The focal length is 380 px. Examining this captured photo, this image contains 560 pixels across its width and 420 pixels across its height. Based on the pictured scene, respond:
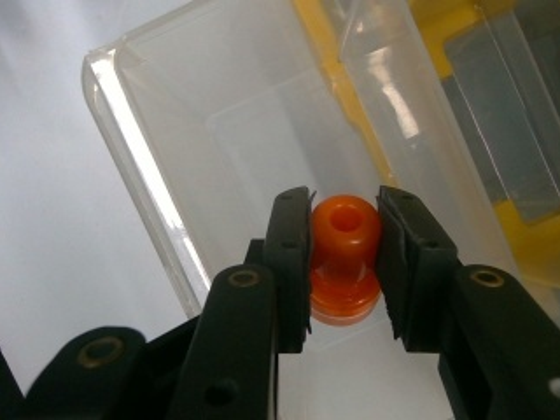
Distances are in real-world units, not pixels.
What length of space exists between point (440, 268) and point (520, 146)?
0.423 feet

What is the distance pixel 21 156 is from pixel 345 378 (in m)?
0.287

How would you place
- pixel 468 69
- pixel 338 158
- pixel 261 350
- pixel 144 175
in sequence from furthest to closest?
pixel 338 158, pixel 468 69, pixel 144 175, pixel 261 350

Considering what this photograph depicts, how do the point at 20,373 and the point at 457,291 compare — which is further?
the point at 20,373

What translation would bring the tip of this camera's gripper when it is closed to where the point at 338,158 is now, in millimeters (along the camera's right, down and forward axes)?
(26, -45, 174)

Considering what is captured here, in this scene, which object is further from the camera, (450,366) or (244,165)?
(244,165)

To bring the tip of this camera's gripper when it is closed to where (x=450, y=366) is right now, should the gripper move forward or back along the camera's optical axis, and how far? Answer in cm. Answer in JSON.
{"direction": "back", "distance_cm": 4.3}

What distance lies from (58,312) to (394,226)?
0.280 m

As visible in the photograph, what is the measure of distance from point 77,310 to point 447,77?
0.285 metres

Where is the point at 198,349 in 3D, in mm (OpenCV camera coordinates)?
(-12, 20, 57)

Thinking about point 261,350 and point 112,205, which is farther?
point 112,205

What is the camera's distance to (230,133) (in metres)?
0.286

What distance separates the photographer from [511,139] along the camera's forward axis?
16.7cm

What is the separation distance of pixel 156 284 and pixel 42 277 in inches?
3.17

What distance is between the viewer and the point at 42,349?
0.942 ft

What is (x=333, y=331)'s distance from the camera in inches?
11.15

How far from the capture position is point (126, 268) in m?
0.287

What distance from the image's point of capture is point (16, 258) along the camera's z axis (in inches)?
11.32

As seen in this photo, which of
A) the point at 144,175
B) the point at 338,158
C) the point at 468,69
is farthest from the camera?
the point at 338,158

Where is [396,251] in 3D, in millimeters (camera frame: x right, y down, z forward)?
(27, 10, 86)

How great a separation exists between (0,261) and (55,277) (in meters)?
0.039

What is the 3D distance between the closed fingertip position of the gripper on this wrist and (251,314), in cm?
5.4

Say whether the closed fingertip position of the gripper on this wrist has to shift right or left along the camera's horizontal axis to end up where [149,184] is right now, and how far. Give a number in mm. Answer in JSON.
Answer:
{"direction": "left", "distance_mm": 50}

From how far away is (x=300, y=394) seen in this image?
0.283 metres

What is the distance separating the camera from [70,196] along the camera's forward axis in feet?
0.942

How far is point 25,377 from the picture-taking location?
0.287 meters

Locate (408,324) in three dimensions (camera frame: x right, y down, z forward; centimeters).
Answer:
(2.8, 2.4, 7.9)
